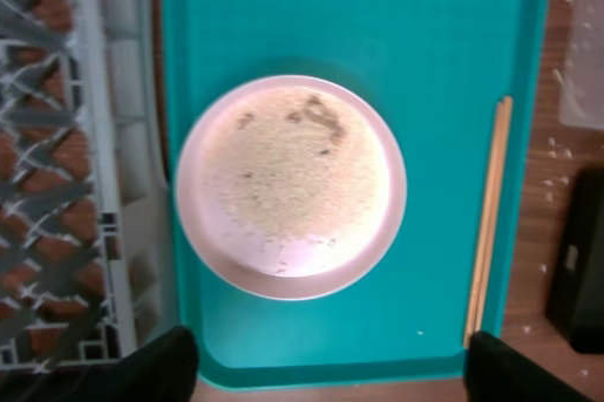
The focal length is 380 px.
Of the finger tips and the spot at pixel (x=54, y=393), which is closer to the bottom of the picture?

The spot at pixel (x=54, y=393)

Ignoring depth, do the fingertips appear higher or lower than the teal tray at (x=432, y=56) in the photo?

Lower

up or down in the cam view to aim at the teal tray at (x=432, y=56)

Up

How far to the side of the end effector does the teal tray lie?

84mm right

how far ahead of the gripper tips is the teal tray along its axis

~277mm

